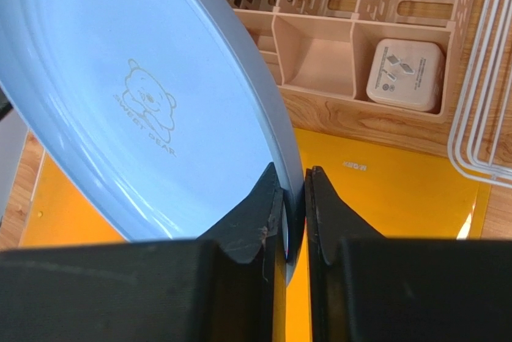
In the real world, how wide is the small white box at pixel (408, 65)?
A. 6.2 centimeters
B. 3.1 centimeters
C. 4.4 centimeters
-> A
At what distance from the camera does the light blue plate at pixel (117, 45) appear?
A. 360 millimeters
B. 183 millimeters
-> B
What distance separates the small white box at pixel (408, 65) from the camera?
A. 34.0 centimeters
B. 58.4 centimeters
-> A
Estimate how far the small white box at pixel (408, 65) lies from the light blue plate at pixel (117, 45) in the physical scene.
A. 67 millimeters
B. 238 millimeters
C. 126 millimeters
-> B
